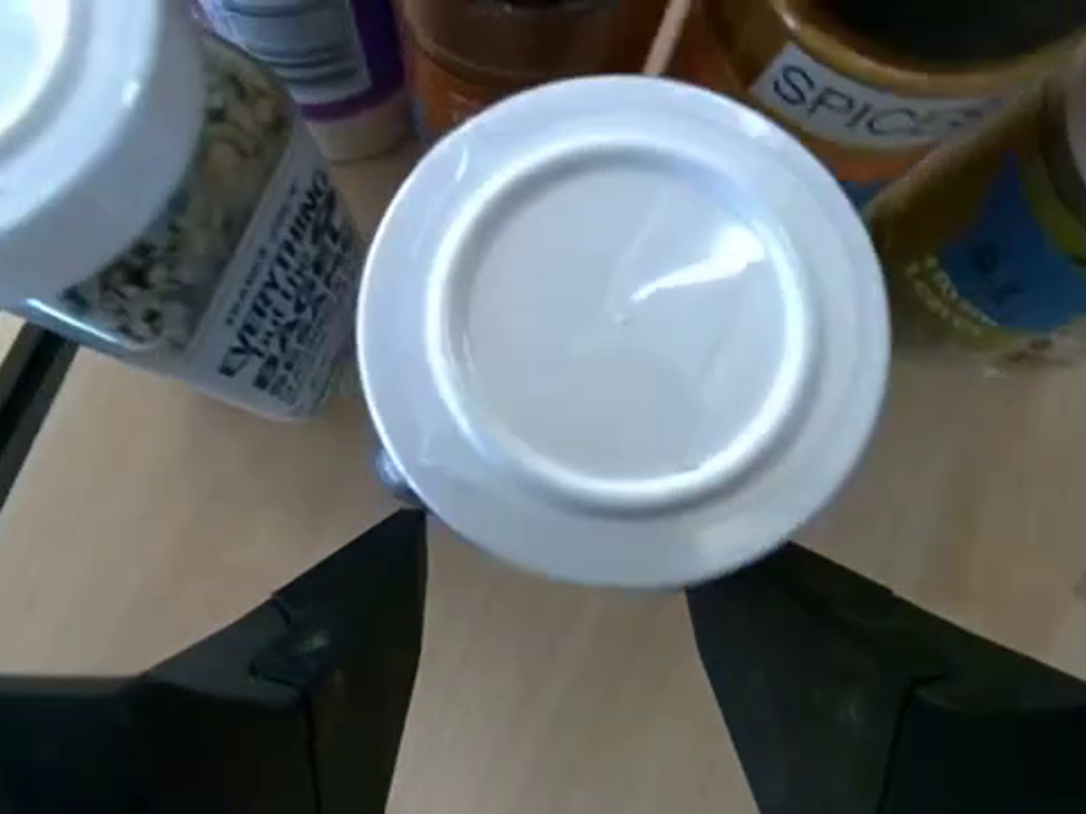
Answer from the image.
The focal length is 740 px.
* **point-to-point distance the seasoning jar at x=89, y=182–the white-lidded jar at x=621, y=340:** 4.8 cm
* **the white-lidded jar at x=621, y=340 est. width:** 4.3 cm
